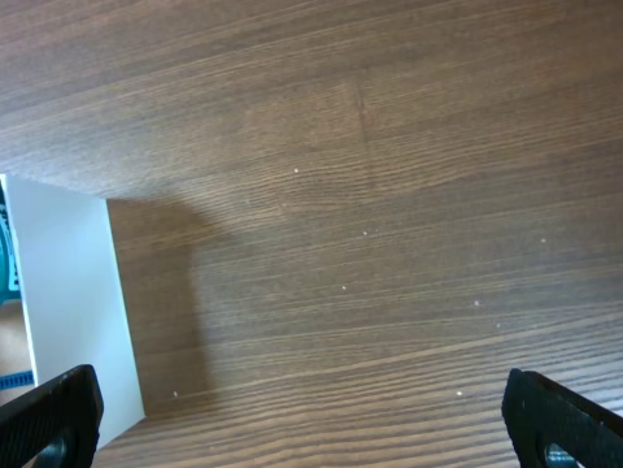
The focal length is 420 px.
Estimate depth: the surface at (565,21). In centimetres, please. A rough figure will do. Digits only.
32
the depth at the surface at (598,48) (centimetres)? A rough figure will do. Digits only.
32
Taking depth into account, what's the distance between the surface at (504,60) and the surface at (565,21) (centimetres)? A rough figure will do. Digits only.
5
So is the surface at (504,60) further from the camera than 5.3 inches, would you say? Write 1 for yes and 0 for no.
1
